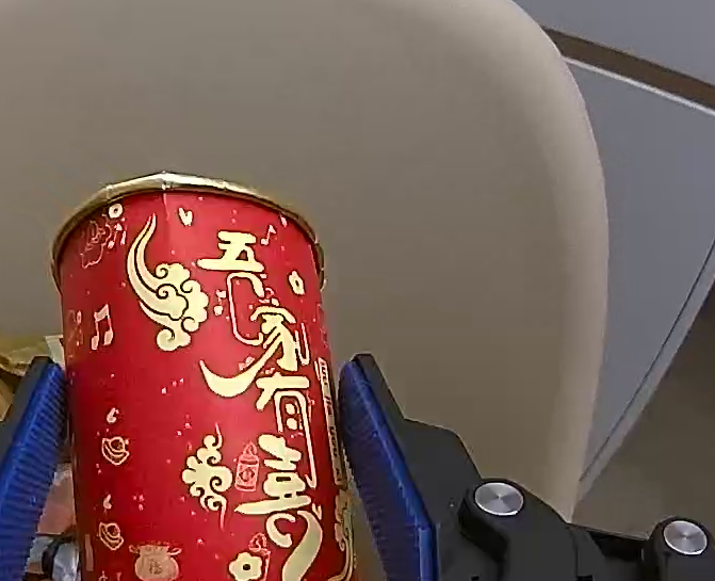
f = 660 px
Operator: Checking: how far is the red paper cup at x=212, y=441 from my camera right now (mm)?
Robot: 98 millimeters
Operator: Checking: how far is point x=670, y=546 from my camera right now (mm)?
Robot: 77 millimeters
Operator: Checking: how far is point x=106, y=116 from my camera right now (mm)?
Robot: 272 millimeters
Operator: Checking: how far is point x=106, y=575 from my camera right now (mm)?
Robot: 95 millimeters
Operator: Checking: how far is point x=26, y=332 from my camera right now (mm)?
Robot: 290 millimeters
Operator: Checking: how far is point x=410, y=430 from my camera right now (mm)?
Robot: 102 millimeters
